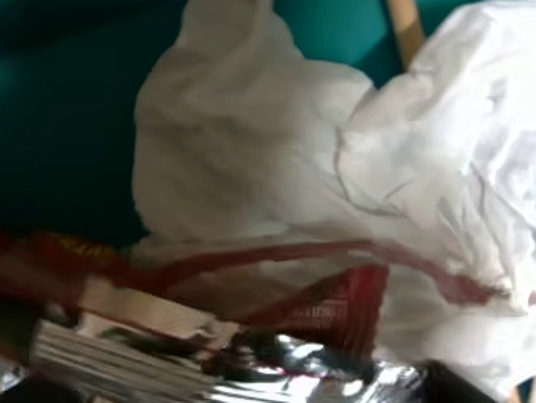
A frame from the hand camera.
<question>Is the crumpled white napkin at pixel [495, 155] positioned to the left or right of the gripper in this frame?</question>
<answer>right</answer>
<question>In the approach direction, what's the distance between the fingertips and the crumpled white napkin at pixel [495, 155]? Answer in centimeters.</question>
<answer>about 1.4 cm</answer>
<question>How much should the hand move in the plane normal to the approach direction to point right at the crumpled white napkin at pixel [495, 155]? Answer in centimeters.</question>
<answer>4.5 cm to the right and 4.0 cm up</answer>
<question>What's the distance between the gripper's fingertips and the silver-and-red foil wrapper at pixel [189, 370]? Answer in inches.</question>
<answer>about 0.7 in</answer>
